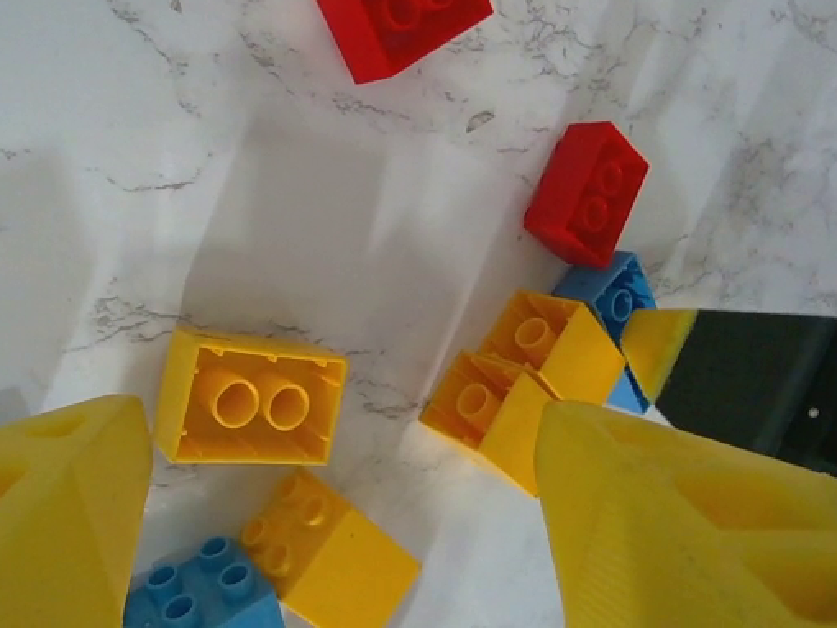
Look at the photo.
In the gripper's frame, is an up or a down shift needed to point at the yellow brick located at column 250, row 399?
down
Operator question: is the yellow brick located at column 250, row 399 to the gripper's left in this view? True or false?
true
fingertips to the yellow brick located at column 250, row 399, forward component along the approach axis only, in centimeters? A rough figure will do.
6 cm
